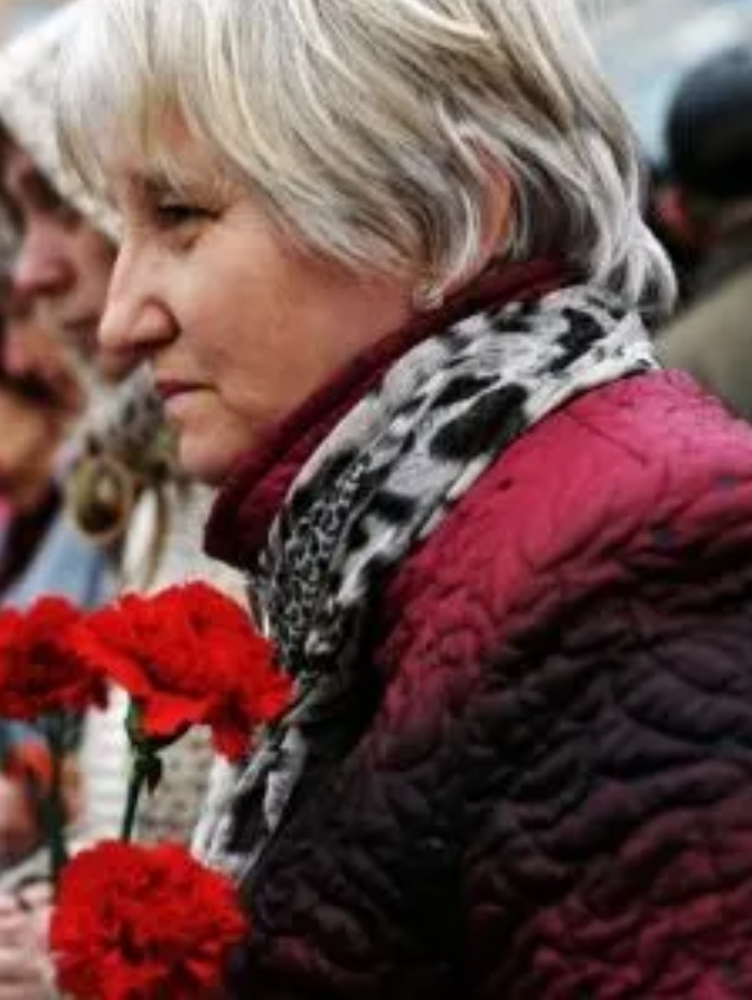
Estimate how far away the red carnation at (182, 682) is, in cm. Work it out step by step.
Edge pixels: (117, 600), (247, 756)
Real size ~ 12.1 cm
Apparent size = sqrt((247 - 117)**2 + (756 - 600)**2) = 203 px
Focal length ~ 2070 px
Depth = focal length * real size / apparent size = 2070 * 12.1 / 203 = 123.4 cm
